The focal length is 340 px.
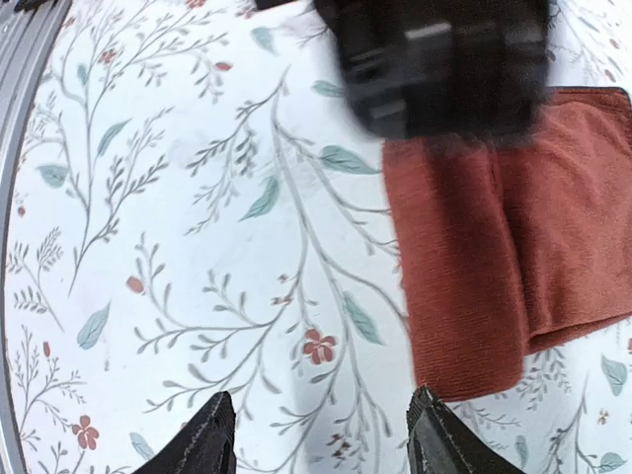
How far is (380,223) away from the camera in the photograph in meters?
0.15

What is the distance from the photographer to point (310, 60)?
0.591ft

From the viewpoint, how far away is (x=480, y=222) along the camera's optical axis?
0.12 m

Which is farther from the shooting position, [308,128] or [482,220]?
[308,128]

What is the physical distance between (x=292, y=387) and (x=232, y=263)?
0.06m

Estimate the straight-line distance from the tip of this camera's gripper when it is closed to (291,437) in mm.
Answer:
52

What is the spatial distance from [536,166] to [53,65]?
0.34m

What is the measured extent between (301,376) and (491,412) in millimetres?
94

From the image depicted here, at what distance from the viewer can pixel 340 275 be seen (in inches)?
5.83

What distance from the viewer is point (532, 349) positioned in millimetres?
136

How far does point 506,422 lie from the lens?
0.426 ft

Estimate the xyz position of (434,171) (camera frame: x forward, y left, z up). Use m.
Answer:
(0.128, -0.047, 0.025)

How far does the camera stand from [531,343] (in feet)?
0.44

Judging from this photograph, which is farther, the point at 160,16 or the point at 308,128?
the point at 160,16

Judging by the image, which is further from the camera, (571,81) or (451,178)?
(571,81)

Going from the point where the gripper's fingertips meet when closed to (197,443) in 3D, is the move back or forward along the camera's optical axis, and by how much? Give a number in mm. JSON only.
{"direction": "back", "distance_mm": 30}

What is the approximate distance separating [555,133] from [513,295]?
0.373 ft

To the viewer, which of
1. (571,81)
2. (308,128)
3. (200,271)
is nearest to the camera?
(200,271)

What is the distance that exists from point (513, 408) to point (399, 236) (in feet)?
0.35

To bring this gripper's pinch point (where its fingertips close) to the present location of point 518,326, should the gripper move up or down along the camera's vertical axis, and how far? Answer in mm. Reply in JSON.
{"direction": "up", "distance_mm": 20}

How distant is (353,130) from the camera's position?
0.17 meters

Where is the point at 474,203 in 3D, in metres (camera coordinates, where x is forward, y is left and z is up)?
(0.121, -0.061, 0.012)

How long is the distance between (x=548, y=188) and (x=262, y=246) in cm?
14.7

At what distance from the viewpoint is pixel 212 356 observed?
137 millimetres

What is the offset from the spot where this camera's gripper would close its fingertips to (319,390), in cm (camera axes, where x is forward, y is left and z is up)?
(4.1, 0.1, -1.5)

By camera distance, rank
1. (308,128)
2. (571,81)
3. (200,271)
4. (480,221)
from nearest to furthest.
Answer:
(480,221) < (200,271) < (308,128) < (571,81)

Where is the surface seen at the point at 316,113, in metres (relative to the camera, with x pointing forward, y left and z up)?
(0.170, 0.001, 0.064)
